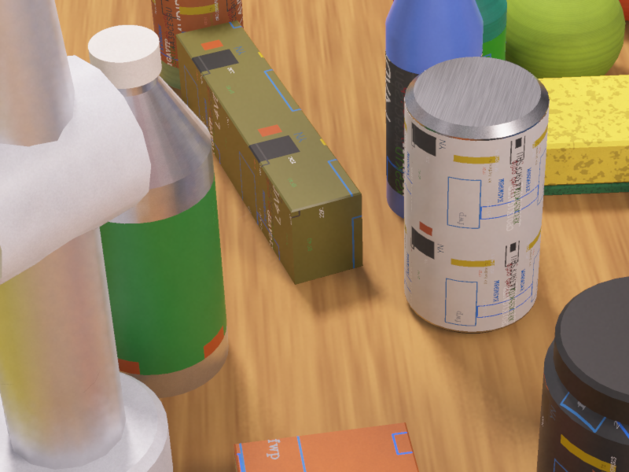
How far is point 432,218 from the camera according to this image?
2.581ft

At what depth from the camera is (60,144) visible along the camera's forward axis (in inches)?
24.56

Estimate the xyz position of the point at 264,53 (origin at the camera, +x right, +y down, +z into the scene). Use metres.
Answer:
(-0.030, -0.112, 1.035)

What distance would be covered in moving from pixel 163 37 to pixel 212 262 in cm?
25.6

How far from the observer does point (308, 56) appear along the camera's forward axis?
103.0cm

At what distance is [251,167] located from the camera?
88.1 centimetres

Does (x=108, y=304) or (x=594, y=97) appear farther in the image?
(x=594, y=97)

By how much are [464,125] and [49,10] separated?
21.9 cm

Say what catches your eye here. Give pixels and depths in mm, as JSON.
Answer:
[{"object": "can", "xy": [473, 193], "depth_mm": 769}, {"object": "bottle", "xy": [163, 231], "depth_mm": 739}]

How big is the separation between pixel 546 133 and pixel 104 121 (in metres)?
0.231

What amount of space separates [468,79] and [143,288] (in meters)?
0.177

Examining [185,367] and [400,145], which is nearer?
[185,367]

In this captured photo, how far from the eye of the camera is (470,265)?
2.607 ft

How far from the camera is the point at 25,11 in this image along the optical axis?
0.595m

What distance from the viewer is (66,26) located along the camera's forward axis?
1.067 metres

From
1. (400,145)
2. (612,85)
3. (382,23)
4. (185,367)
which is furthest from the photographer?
(382,23)

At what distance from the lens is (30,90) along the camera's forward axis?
608 millimetres

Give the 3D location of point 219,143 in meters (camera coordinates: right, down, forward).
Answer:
(-0.052, -0.051, 0.932)
